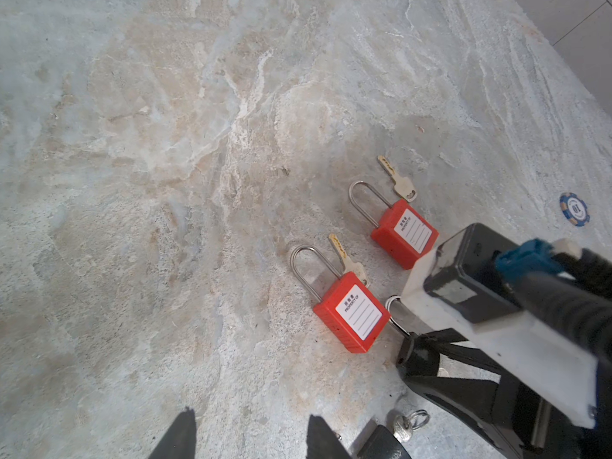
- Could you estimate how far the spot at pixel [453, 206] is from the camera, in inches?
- 13.5 inches from the camera.
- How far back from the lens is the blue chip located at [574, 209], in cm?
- It's roughly 41.9 centimetres from the lens.
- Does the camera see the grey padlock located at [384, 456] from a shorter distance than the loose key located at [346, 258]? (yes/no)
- yes
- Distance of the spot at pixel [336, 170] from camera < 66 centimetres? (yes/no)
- yes
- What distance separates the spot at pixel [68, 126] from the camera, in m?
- 0.202 metres or so.
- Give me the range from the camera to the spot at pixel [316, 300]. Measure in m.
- Depth: 0.240 metres.
